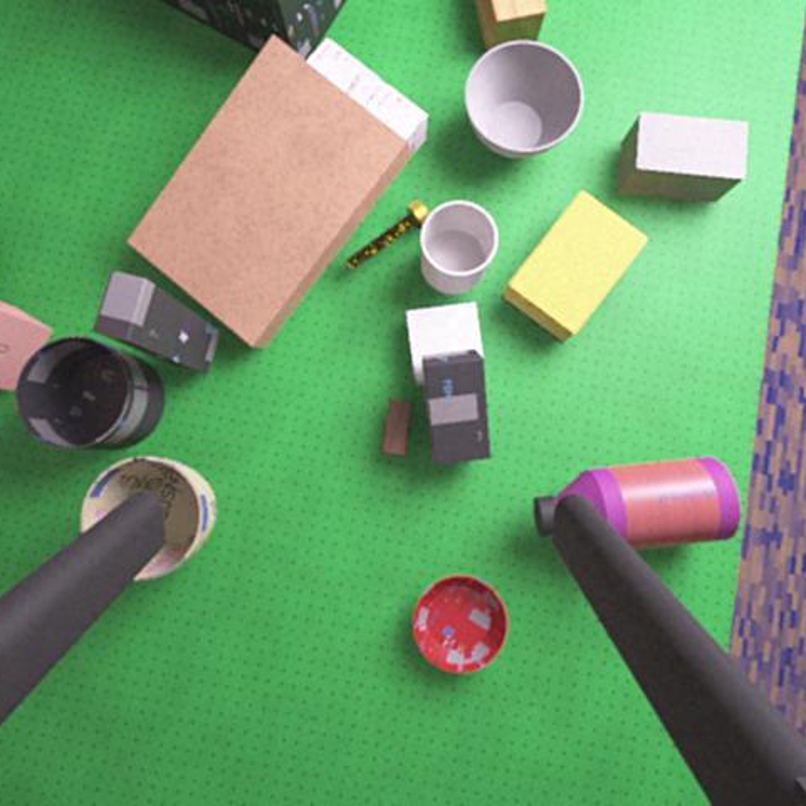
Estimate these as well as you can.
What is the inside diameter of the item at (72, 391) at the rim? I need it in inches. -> 3.2
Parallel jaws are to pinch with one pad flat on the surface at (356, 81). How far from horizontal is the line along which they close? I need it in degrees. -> 90
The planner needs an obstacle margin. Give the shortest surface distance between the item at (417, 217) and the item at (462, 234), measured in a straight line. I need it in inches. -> 0.3
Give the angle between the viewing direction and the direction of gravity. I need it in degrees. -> 6
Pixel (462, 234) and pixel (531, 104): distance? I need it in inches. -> 5.2
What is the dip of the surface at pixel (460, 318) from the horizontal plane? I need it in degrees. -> 0
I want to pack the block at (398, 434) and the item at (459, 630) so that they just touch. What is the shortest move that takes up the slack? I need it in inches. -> 3.9
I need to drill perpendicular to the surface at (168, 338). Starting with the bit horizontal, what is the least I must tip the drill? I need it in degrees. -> 0
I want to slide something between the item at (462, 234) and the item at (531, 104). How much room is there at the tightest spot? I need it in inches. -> 2.2
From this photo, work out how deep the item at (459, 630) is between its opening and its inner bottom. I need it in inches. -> 0.6
